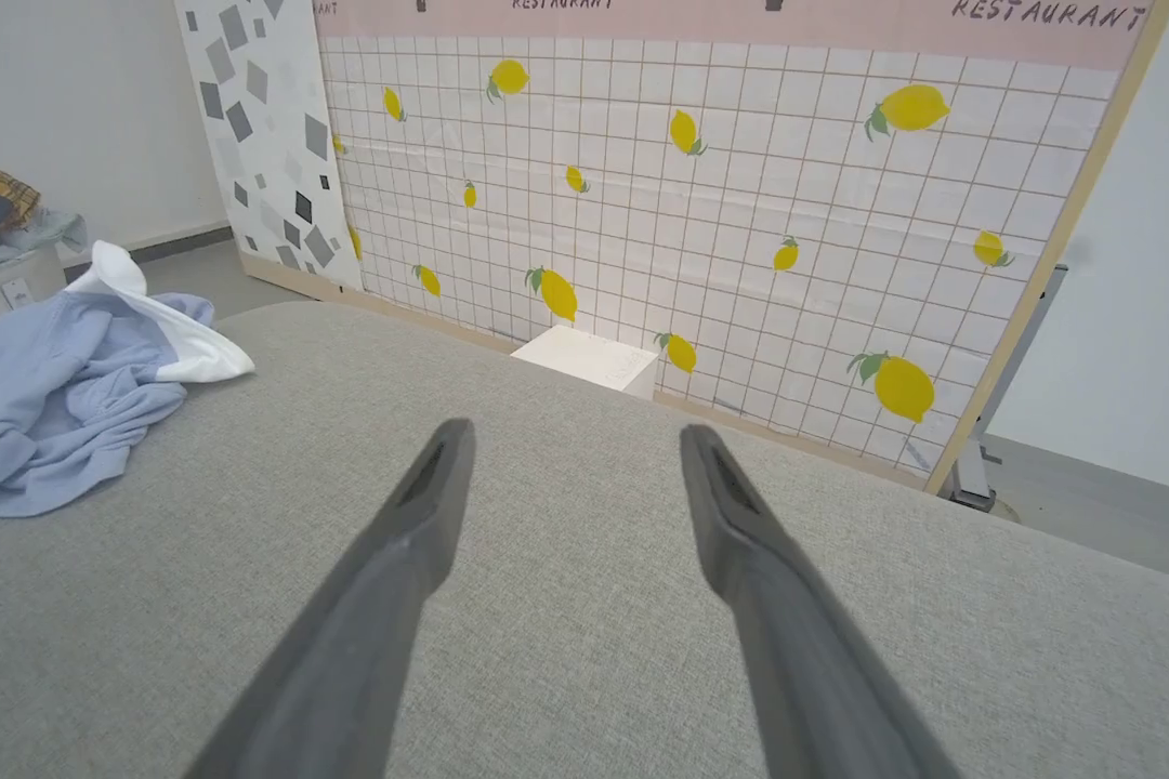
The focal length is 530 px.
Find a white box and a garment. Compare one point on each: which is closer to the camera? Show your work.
White box: at (593, 358), depth ≈ 94.5 cm
Garment: at (11, 418), depth ≈ 30.8 cm
Compare the depths: 30.8 < 94.5
Closer to the camera: garment
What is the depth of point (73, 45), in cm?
143.4
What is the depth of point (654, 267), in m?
0.90
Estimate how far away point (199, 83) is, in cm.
131.7
